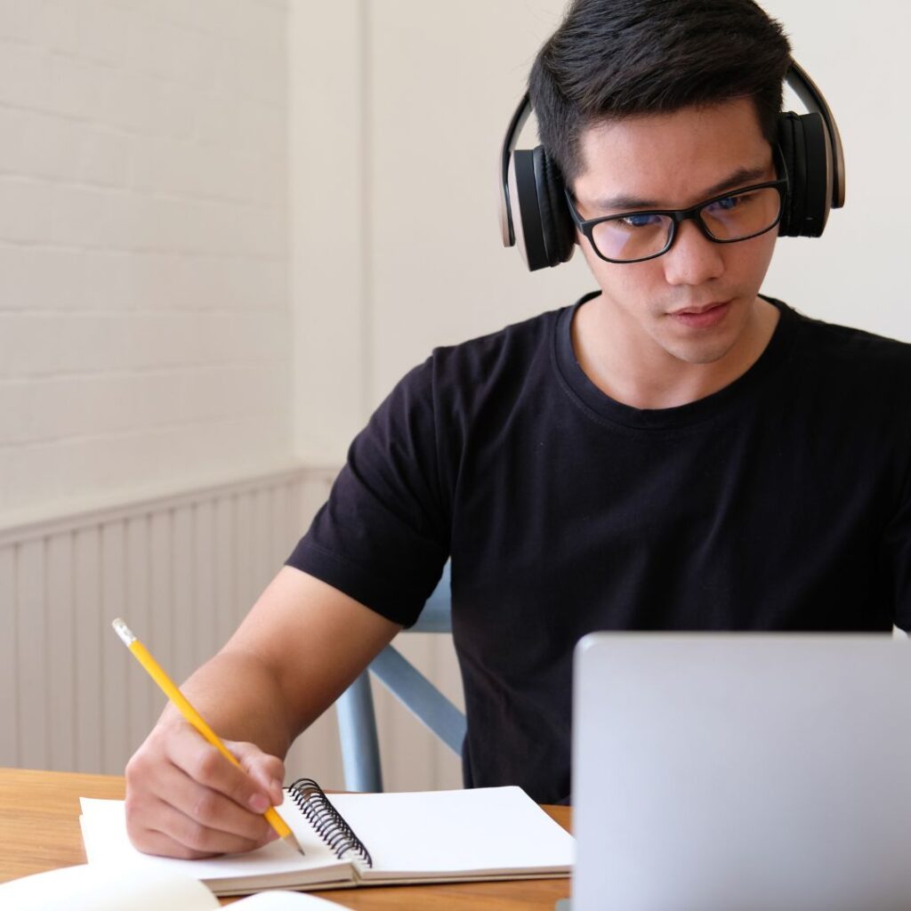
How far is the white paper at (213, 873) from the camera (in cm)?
92.2
